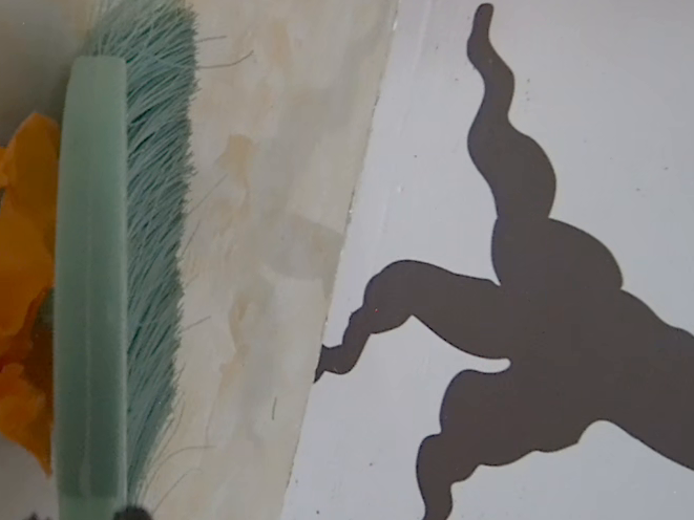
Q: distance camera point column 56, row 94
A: 14.3 centimetres.
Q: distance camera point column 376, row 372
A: 40.9 centimetres.
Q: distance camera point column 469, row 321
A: 39.3 centimetres.
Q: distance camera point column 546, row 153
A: 36.7 centimetres.
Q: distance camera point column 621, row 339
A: 37.9 centimetres.
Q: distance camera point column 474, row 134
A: 37.2 centimetres.
